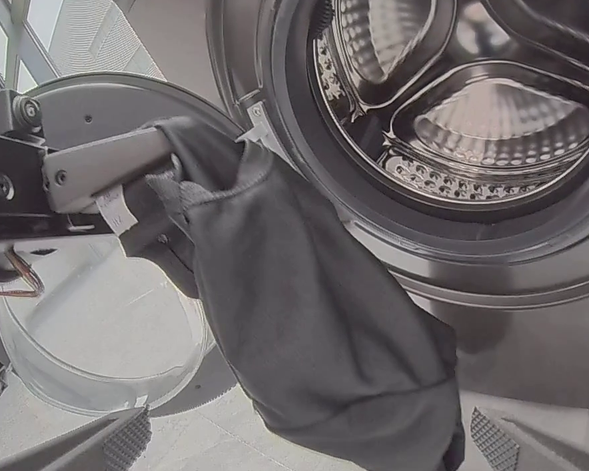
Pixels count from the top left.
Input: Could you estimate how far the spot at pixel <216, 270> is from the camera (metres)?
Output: 0.127 metres
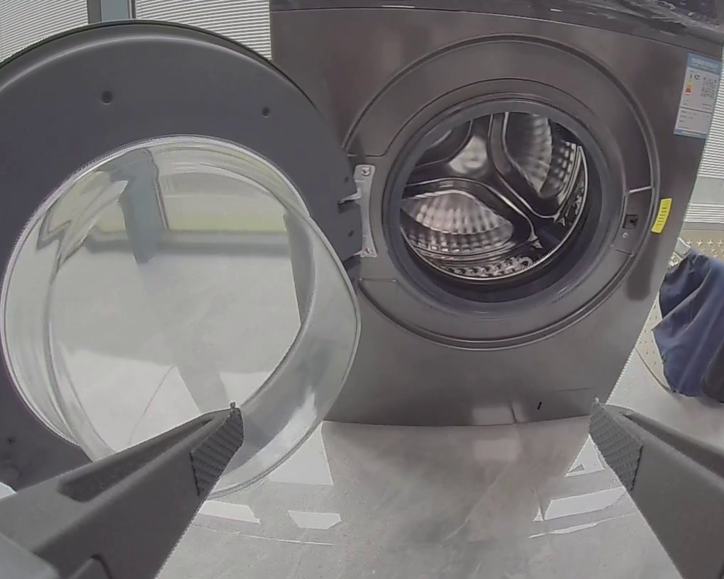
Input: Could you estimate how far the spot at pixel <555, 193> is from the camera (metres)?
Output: 0.718 metres
